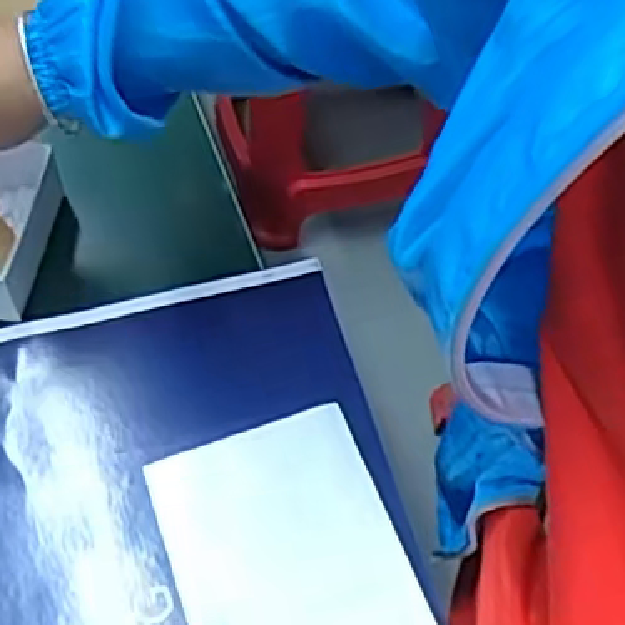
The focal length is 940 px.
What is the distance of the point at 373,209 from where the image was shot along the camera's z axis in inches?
55.13

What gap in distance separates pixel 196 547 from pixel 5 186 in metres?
0.23

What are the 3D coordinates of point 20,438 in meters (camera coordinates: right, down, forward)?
(-0.140, 0.060, 0.447)

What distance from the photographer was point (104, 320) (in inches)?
19.07

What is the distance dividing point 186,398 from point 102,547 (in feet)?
0.27

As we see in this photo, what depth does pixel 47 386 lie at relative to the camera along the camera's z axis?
18.18 inches

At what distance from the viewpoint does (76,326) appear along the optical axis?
1.586ft

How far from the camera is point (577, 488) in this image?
22.9 cm

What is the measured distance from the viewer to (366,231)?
1406 mm

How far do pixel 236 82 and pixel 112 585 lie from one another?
0.734 ft

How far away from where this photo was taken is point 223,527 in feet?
1.40

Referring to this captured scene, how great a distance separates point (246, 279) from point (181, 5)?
0.17 meters

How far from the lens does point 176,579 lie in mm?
414

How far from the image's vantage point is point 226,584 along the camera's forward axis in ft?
1.35

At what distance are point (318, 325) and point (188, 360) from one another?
7.0 centimetres

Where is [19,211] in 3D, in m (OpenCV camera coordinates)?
(-0.162, -0.056, 0.511)

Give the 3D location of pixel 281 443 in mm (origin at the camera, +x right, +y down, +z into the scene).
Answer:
(-15, 62, 448)

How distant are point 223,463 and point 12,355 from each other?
4.87 inches
